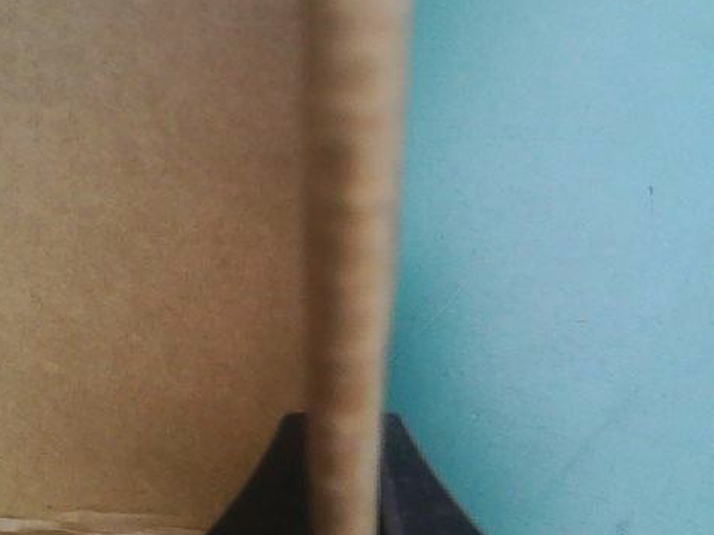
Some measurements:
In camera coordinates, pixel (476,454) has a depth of 32.2 cm.
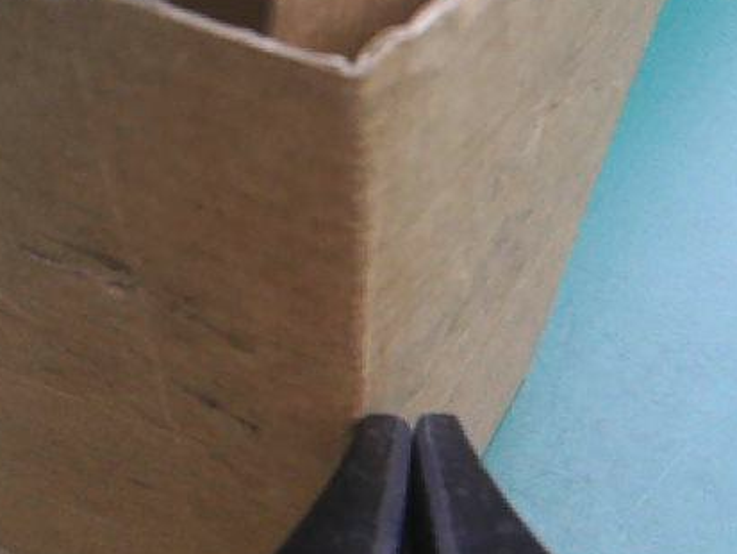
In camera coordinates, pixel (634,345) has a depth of 27.2 cm.
